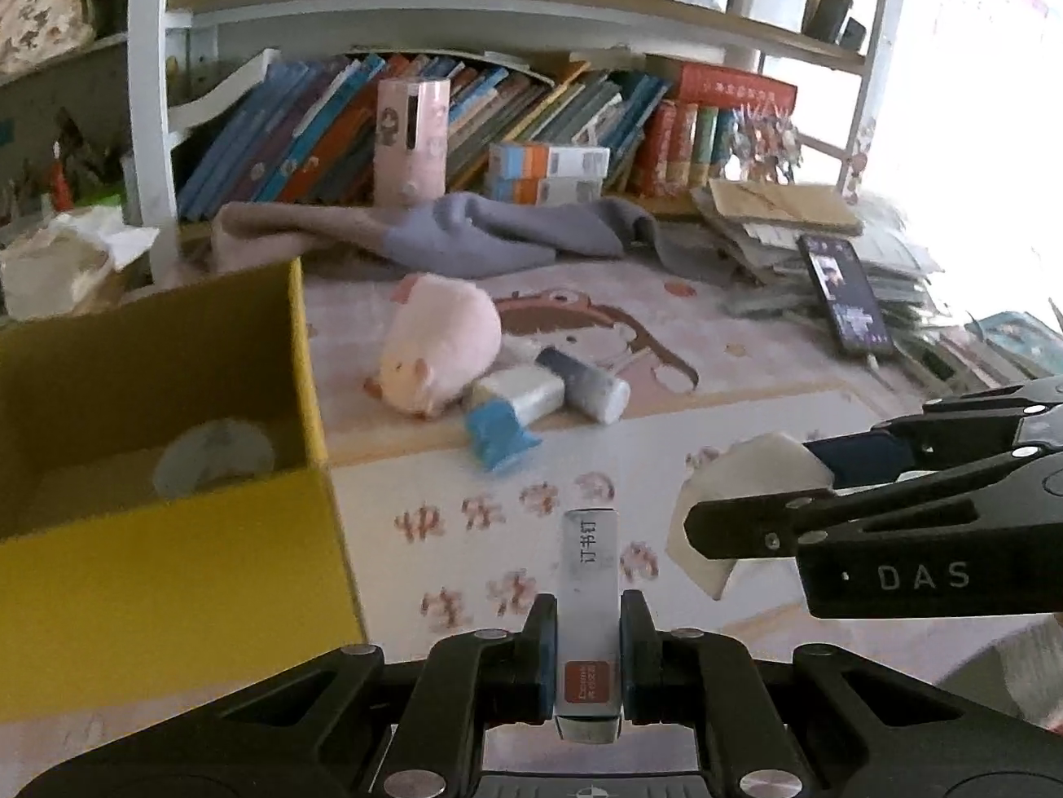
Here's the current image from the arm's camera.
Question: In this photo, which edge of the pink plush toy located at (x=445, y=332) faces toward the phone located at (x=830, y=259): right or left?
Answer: right

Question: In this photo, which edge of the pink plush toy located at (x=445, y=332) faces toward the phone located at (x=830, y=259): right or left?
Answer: right

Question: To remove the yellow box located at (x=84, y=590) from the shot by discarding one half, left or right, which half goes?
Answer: left

